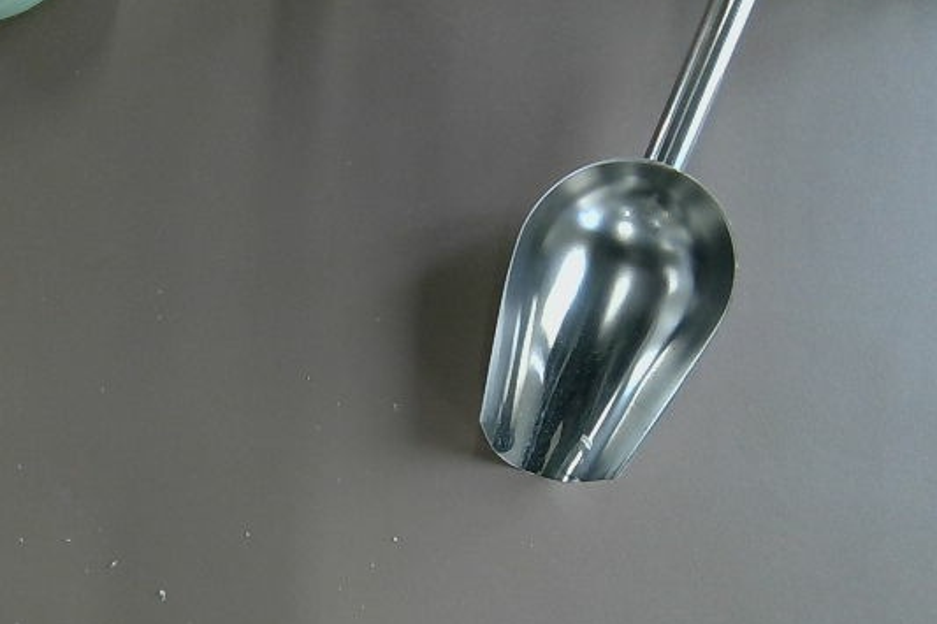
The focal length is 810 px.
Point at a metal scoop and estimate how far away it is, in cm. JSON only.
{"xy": [624, 259], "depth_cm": 37.5}
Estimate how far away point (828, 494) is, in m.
0.390
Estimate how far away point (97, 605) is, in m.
0.386
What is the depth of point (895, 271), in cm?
39.4
